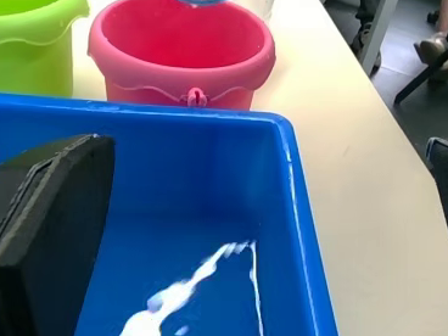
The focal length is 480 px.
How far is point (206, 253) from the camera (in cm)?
24.1
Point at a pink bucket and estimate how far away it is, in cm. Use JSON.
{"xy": [163, 51], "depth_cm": 32.4}
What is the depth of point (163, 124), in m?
0.23
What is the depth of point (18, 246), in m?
0.06
